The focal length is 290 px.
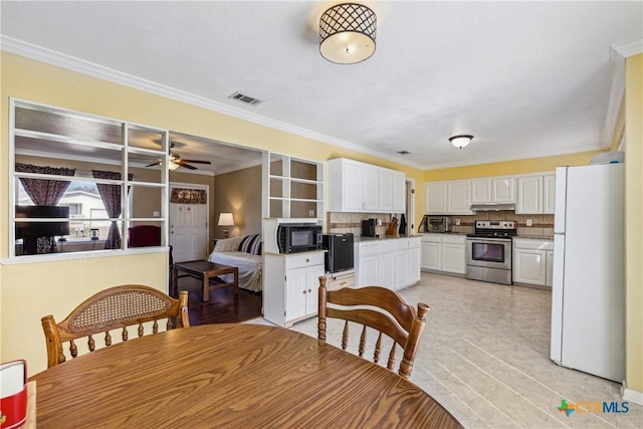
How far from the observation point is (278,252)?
3383 mm

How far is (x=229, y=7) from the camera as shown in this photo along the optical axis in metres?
1.67

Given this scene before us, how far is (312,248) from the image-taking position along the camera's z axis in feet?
11.9

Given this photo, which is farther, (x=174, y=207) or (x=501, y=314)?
(x=174, y=207)

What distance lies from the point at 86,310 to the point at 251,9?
175cm

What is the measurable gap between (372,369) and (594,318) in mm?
2470

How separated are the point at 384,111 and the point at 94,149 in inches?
204

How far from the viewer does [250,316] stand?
11.8 feet

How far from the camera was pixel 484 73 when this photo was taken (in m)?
2.41

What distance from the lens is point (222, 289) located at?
4977mm

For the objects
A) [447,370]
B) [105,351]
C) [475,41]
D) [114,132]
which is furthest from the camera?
[114,132]

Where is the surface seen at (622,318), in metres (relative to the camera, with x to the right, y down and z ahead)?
(2.31, 0.80, 2.24)

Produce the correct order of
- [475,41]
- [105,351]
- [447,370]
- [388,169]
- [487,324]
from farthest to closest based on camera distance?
[388,169] > [487,324] > [447,370] > [475,41] > [105,351]

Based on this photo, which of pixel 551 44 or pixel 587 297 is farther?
pixel 587 297

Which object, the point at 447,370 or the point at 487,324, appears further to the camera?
the point at 487,324

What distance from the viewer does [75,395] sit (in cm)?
83

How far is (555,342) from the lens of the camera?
252cm

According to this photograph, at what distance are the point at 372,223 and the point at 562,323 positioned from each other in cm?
292

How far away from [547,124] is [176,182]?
7291 mm

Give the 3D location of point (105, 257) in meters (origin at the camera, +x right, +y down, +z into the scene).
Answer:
(-1.78, 0.36, 2.41)

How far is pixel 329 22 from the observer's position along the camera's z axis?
166 cm

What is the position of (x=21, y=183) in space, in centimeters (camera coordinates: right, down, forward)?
(-535, -56, 520)

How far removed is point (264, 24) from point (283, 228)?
2037 millimetres
